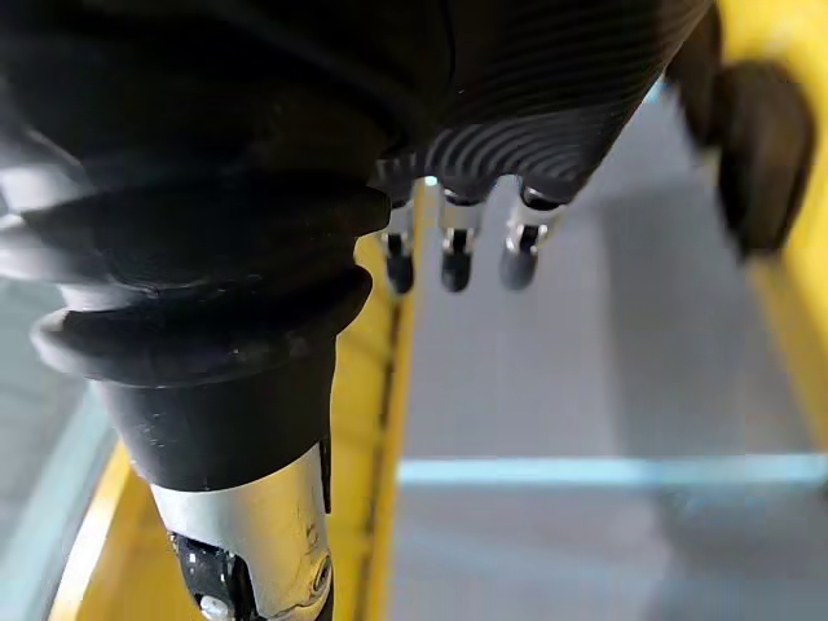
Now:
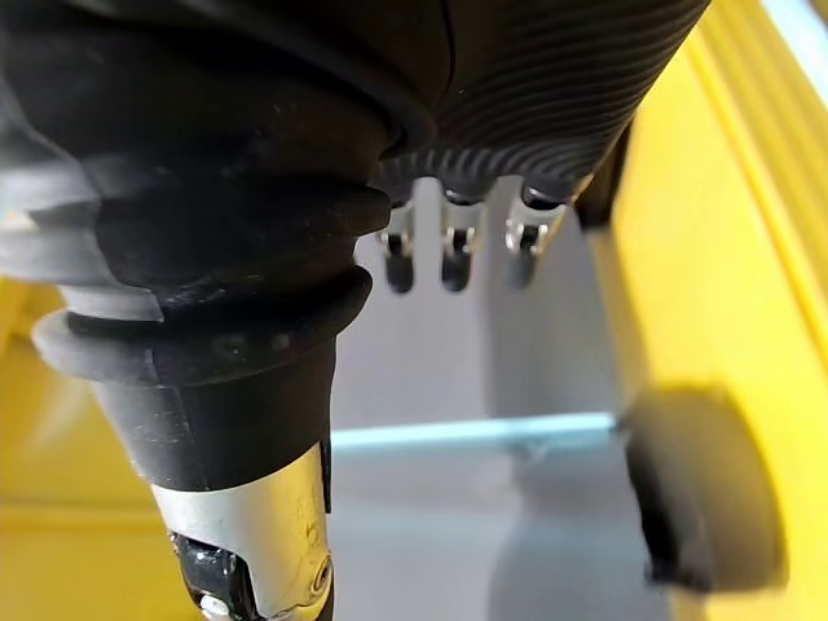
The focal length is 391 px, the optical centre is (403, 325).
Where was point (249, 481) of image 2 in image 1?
on the gripper
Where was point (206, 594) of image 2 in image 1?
on the gripper
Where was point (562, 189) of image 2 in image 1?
on the gripper
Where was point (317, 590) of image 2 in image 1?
on the gripper
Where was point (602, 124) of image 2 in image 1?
on the gripper
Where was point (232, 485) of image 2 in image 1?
on the gripper
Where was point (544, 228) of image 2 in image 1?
on the gripper
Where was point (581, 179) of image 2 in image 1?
on the gripper
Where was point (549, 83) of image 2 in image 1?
on the gripper
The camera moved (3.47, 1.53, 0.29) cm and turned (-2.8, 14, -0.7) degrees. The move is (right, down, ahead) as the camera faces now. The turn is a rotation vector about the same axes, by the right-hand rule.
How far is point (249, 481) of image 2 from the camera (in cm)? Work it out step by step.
Match in image 1: it moves with the camera, so can't triangulate
Depth by eye ≈ 8.5 cm
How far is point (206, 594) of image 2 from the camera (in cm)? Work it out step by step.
Match in image 1: it moves with the camera, so can't triangulate
Depth by eye ≈ 9.4 cm
